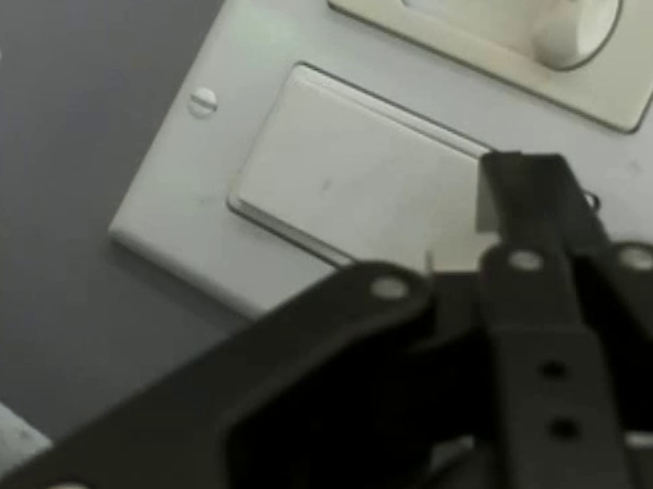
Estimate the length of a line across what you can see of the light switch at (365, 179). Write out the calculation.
Real size ~ 3.2 cm
Opposite edges: (328, 260), (399, 107)
Apparent size = sqrt((399 - 328)**2 + (260 - 107)**2) = 169 px
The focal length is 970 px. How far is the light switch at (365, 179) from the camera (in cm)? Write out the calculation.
Distance = focal length * real size / apparent size = 970 * 3.2 / 169 = 18.4 cm
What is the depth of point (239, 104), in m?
0.199
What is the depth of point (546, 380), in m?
0.095
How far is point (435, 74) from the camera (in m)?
0.187
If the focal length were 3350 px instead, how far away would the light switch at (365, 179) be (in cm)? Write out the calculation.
Distance = focal length * real size / apparent size = 3350 * 3.2 / 169 = 63.4 cm
